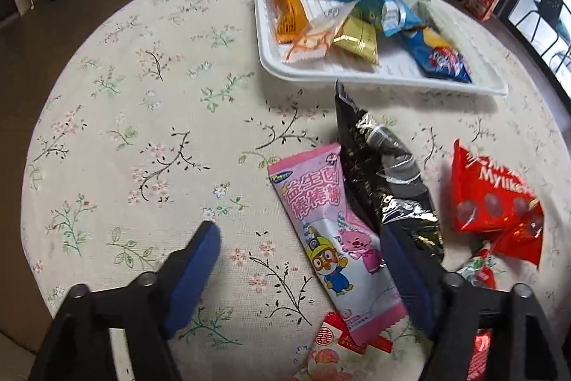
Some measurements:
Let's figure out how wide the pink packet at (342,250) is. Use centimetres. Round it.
approximately 4 cm
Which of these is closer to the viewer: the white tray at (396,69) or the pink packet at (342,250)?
the pink packet
